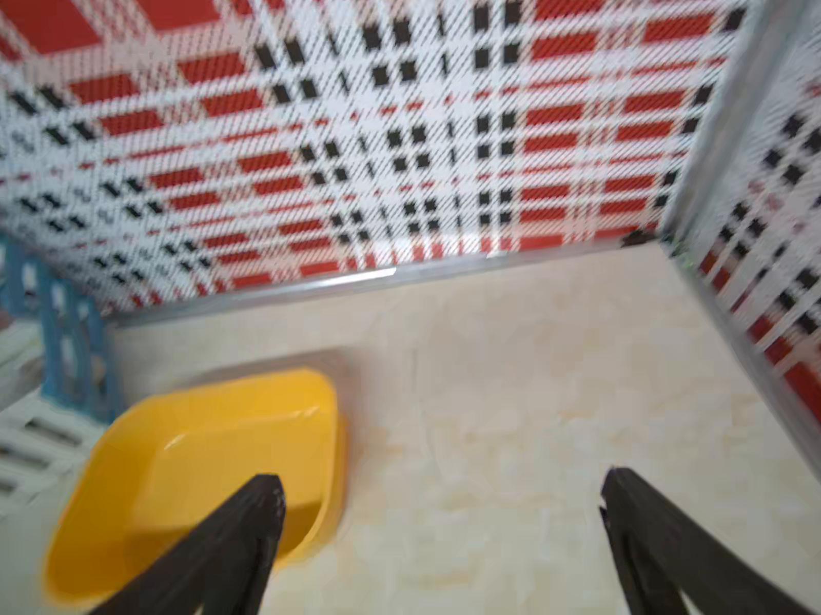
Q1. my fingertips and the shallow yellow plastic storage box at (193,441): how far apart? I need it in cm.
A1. 42.5 cm

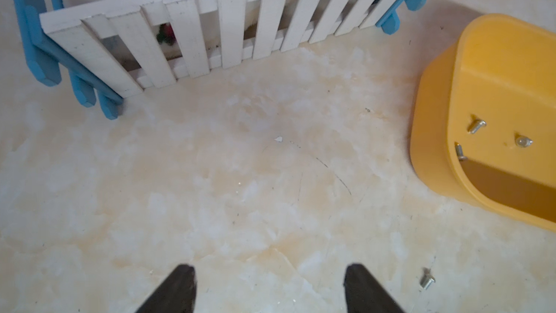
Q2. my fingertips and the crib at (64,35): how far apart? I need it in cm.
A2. 16.0 cm

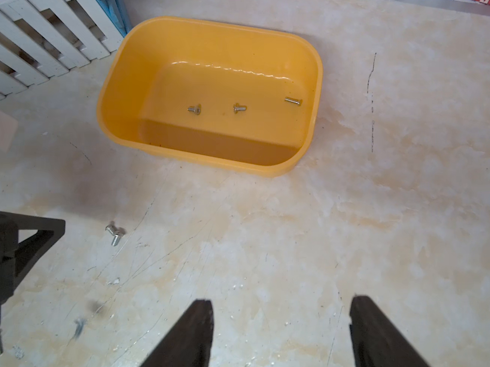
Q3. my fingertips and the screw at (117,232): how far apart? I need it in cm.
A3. 28.9 cm

